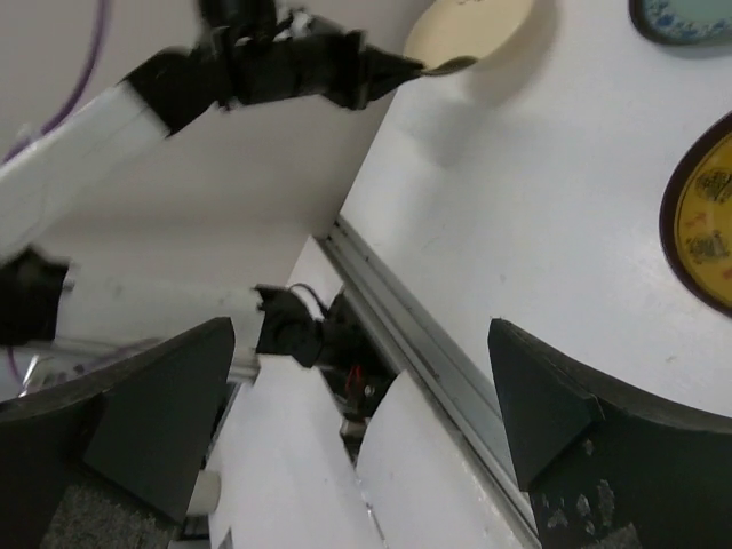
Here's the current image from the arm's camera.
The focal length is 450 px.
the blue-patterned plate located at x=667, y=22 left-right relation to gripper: right
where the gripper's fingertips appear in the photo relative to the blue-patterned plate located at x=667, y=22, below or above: below
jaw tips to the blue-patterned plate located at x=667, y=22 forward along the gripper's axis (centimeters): 29
